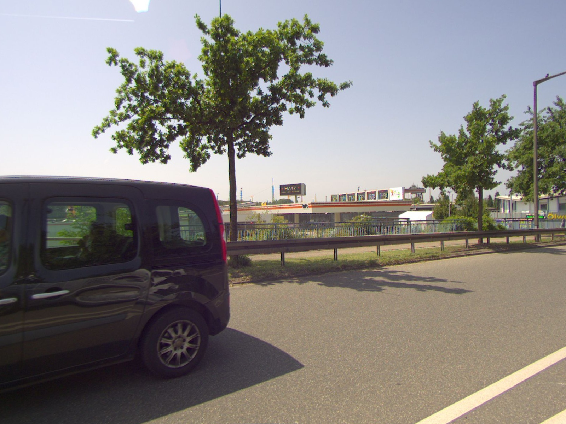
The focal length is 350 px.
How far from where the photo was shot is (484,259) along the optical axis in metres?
11.7

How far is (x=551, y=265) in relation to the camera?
11.0m

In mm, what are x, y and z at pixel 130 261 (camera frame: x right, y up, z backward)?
(-1364, -423, -3047)

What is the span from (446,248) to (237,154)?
28.0 feet

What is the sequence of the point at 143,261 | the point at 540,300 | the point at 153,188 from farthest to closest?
the point at 540,300 > the point at 153,188 > the point at 143,261

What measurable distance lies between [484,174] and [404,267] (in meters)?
9.77

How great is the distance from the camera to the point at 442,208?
200 feet

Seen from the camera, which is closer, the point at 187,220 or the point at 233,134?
the point at 187,220

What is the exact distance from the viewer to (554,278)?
8625 millimetres

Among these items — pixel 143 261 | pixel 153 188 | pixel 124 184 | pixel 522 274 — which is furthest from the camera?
pixel 522 274

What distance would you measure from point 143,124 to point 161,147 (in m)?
0.75

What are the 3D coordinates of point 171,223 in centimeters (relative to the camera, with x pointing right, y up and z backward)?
(-105, -10, -322)

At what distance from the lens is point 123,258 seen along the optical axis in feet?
10.2

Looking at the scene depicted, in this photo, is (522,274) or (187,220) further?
(522,274)

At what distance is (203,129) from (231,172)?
1.93m

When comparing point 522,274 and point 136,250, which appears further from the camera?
point 522,274

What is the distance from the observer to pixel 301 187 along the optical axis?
3822 cm

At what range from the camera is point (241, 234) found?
3.92m

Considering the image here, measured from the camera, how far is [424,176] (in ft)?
51.8

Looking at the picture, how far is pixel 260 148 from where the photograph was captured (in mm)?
9657

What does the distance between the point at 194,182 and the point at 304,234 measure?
1.41m

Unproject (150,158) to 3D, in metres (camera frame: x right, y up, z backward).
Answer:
(-3.37, 1.30, -8.70)

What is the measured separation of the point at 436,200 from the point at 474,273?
59885mm
